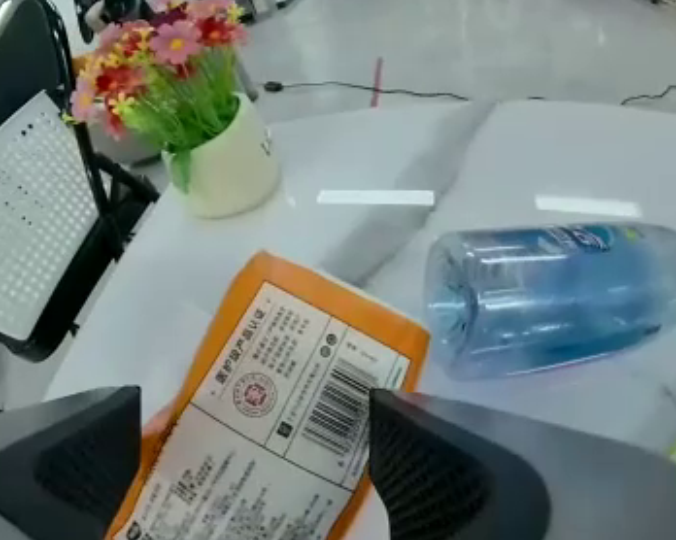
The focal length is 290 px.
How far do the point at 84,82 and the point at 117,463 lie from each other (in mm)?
220

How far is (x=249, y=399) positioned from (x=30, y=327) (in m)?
0.414

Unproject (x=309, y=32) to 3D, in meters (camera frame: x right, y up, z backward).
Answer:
(-0.112, 1.834, -1.884)

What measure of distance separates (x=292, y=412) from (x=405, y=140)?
0.261 meters

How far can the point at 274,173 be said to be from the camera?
0.271m

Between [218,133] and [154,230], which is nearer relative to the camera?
[218,133]

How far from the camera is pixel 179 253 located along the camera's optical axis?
0.840 ft

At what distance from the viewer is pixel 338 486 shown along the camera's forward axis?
96 mm

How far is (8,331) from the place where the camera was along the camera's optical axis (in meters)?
0.229

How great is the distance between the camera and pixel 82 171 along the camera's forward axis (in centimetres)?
33.3

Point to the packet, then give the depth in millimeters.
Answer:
[280,420], 99 millimeters

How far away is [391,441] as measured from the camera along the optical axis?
0.086 meters

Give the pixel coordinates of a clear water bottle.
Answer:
(570, 294)

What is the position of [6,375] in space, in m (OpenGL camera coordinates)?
(-1.373, -0.520, -0.722)

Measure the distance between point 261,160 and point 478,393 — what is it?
24.0cm

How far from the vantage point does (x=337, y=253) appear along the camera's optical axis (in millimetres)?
224

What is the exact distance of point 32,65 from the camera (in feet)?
0.800

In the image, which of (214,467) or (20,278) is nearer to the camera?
(214,467)

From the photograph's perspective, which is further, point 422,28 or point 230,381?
point 422,28
